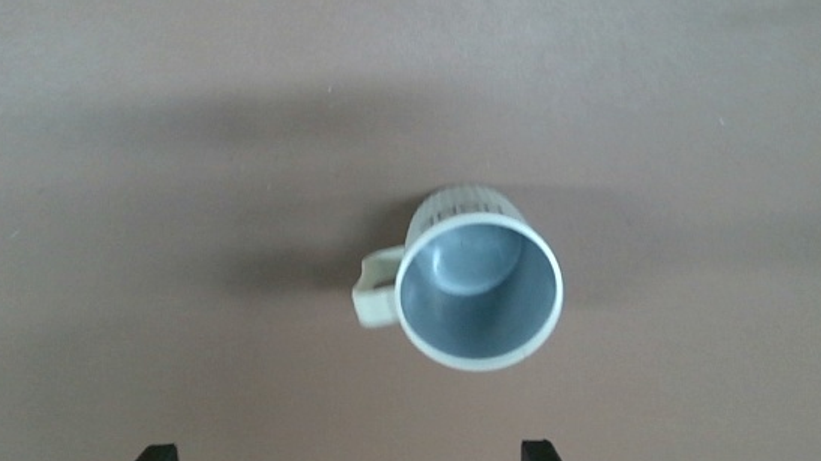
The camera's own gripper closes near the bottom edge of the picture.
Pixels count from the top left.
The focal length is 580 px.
**fingertips—the cup distance in cm? Return JSON.**
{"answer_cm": 22.9}

